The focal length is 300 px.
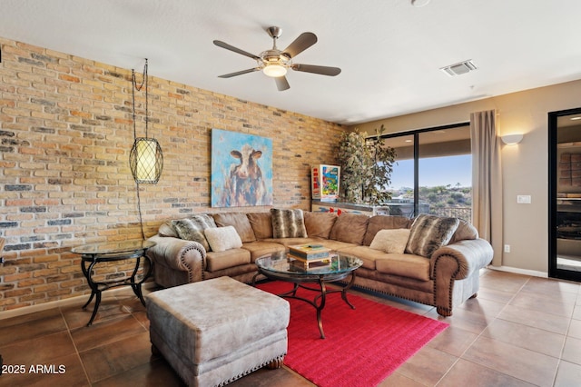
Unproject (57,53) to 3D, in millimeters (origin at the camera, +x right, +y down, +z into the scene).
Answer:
(-2471, -1488, 3227)

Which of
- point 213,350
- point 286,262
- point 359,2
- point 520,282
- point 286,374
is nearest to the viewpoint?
point 213,350

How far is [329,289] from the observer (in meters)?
3.70

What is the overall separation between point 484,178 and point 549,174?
776 millimetres

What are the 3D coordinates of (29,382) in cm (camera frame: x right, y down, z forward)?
(-166, 120, 194)

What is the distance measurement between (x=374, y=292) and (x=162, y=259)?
247 cm

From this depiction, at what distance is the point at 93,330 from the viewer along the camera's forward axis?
2664 mm

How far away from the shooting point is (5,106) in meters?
2.95

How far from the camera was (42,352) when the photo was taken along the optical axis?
90.3 inches

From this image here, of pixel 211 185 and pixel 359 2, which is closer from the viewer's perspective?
pixel 359 2

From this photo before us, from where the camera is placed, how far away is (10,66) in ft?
9.77

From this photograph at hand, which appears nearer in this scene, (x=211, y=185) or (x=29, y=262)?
(x=29, y=262)

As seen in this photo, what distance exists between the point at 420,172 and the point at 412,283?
3.18 m

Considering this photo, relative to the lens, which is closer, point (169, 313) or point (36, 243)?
point (169, 313)

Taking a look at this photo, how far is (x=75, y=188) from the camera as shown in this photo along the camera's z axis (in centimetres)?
331

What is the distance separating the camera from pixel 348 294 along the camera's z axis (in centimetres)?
355

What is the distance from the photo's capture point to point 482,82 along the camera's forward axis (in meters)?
4.09

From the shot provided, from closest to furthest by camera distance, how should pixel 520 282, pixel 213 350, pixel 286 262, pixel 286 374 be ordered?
pixel 213 350 → pixel 286 374 → pixel 286 262 → pixel 520 282

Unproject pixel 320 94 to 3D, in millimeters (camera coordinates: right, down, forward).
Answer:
(448, -1508, 4613)

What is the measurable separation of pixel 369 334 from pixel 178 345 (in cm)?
155

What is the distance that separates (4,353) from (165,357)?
1.36 m

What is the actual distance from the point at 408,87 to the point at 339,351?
3.61 meters

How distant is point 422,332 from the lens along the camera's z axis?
2590 millimetres
